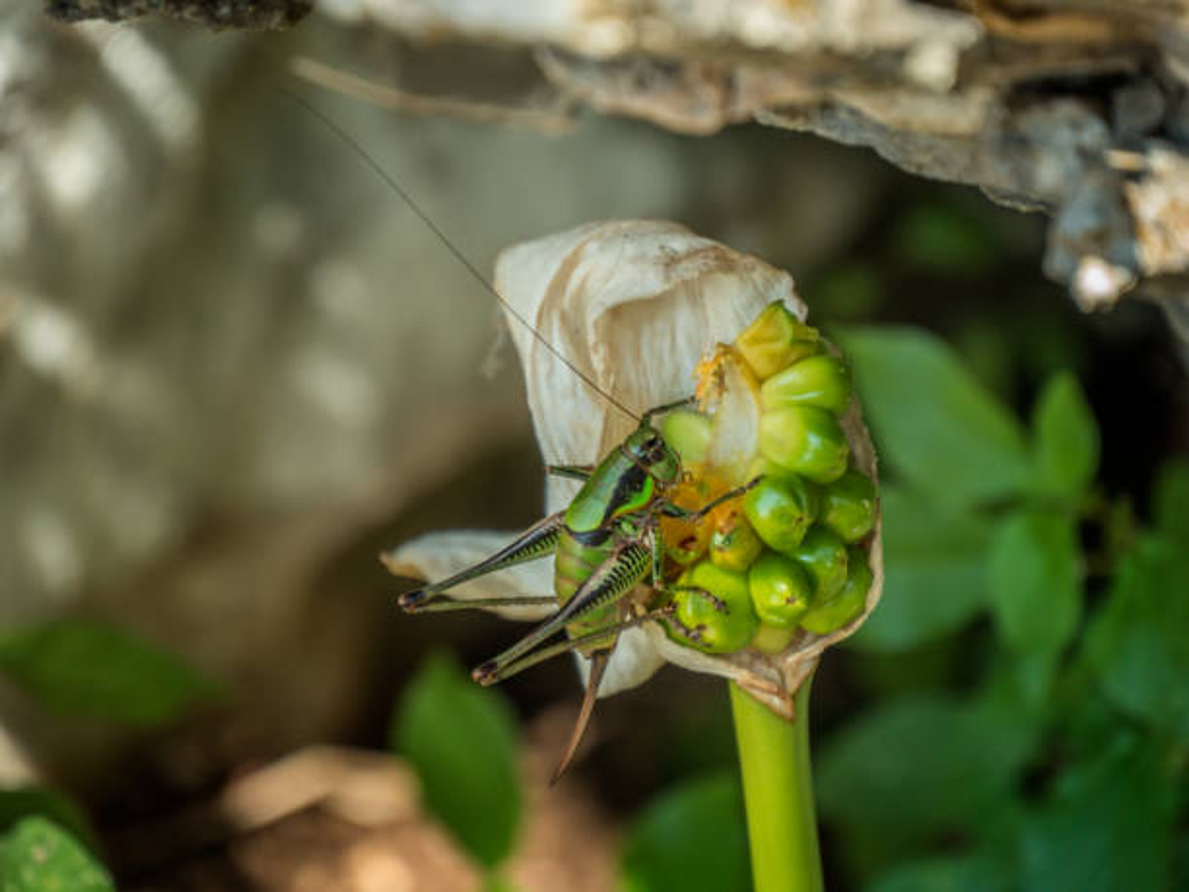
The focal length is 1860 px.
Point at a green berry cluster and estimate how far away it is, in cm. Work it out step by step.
Position in the image: (783, 506)
Endpoints: (760, 646), (807, 327)
Apparent size = sqrt((807 - 760)^2 + (646 - 327)^2) = 322 px
True size: about 2.5 cm
Distance = focal length * true size / apparent size = 1860 * 2.5 / 322 = 14.4 cm
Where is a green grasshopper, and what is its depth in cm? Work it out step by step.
Position in the image: (581, 531)
Endpoints: (290, 94), (581, 735)
Apparent size = sqrt((581 - 290)^2 + (735 - 94)^2) = 704 px
True size: about 6.1 cm
Distance = focal length * true size / apparent size = 1860 * 6.1 / 704 = 16.1 cm
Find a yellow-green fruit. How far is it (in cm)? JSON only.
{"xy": [842, 601], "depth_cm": 14.6}
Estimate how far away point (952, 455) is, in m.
0.235
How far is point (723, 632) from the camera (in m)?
0.145
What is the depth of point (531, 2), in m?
0.175
